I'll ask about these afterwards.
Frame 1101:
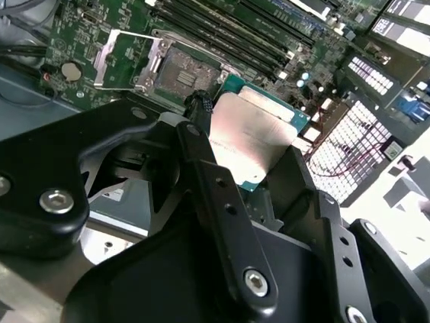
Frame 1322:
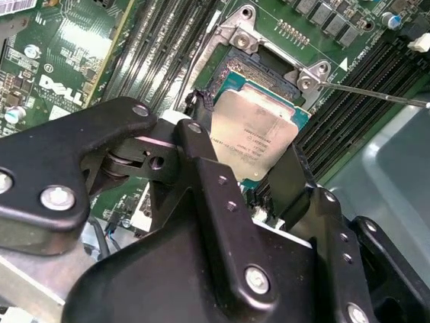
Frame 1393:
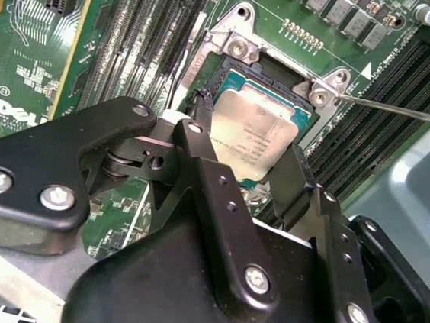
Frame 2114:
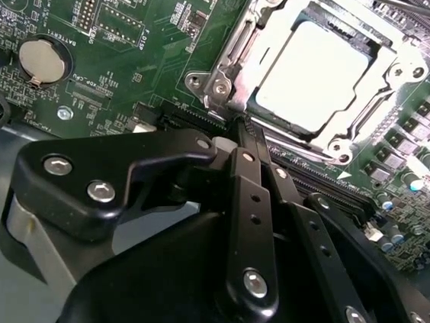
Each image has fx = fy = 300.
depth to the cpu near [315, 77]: 13.8 cm.
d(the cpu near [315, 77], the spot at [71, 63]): 11.6 cm.
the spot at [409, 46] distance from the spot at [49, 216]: 15.9 cm.
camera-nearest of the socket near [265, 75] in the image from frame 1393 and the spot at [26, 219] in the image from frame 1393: The spot at [26, 219] in the image from frame 1393.
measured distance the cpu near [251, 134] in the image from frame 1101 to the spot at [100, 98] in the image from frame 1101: 25.5 cm.
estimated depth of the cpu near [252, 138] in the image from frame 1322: 15.0 cm.
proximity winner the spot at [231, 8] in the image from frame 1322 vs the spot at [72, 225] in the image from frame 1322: The spot at [72, 225] in the image from frame 1322.
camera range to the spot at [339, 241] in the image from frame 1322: 9.3 cm.
